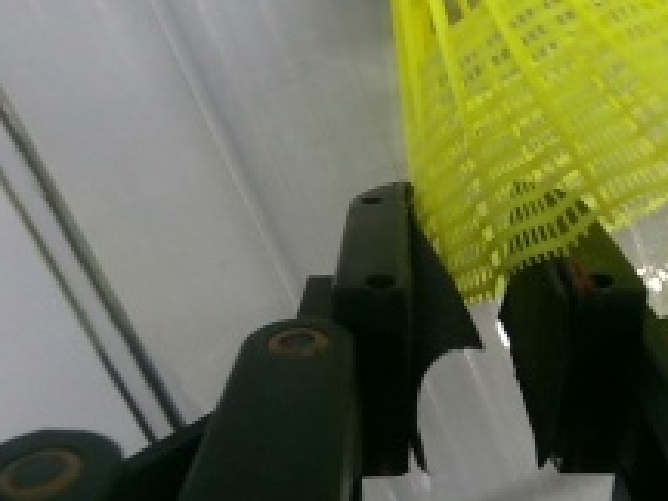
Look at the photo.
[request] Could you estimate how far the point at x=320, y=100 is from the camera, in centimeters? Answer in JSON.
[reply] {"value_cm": 13.3}
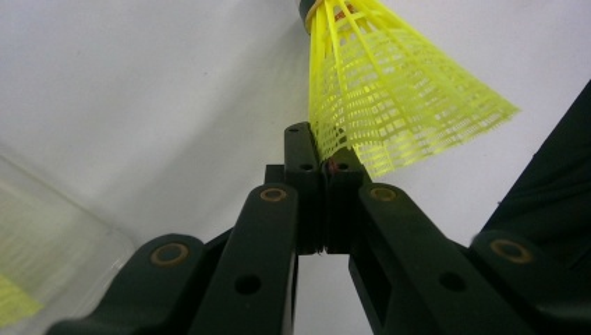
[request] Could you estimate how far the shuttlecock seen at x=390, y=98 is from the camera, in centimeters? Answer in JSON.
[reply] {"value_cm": 8.9}
